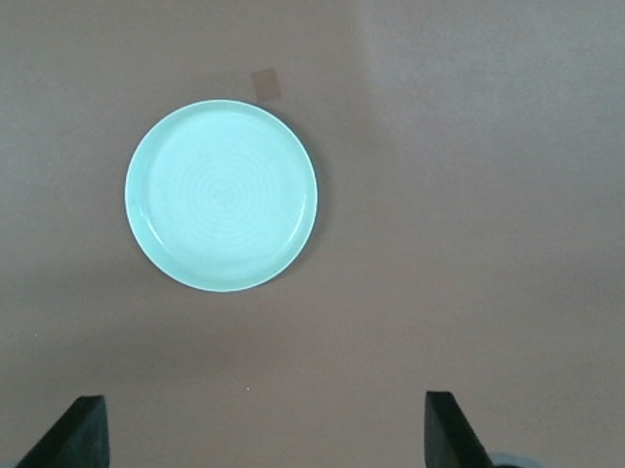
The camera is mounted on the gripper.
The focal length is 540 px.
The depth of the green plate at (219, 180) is 52.8 centimeters.
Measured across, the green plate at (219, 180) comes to 18.6 centimeters.
